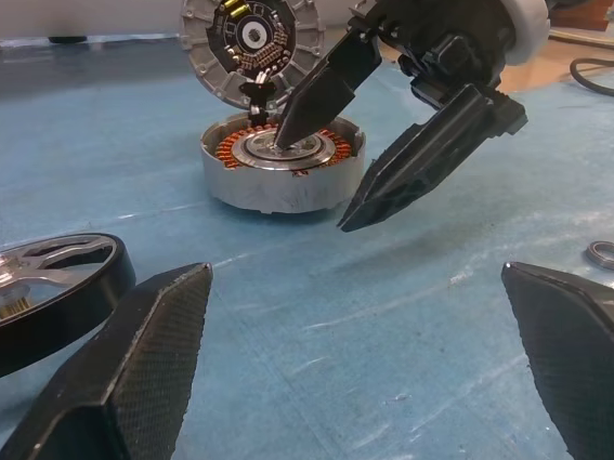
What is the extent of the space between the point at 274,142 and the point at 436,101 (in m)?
0.09

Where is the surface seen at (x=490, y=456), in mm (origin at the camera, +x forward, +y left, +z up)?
(128, -56, -70)

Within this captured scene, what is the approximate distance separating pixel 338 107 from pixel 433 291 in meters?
0.11

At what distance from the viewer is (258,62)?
0.27 meters

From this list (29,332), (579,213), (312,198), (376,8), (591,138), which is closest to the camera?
(29,332)

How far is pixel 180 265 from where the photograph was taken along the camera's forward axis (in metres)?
0.20

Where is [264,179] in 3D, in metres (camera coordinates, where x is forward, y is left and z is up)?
(0.214, 0.021, 0.025)

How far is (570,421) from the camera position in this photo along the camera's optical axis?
0.256 ft

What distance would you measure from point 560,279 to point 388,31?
0.479 ft

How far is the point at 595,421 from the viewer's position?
2.79 inches

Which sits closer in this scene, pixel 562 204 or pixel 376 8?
pixel 376 8

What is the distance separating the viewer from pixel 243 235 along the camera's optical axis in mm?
222

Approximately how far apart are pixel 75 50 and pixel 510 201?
0.56 m

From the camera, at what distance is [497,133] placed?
173 millimetres

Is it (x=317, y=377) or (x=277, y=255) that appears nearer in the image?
(x=317, y=377)

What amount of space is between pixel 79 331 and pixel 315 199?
0.417 ft

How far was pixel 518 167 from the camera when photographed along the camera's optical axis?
29.8 cm

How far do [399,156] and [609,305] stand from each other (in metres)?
0.11

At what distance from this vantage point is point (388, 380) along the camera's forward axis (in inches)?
5.91

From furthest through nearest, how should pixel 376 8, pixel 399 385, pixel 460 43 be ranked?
pixel 376 8, pixel 460 43, pixel 399 385

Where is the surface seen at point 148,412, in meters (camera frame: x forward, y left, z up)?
(0.068, 0.026, -0.030)

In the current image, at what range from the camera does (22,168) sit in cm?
28.0

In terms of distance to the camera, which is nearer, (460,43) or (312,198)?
(460,43)
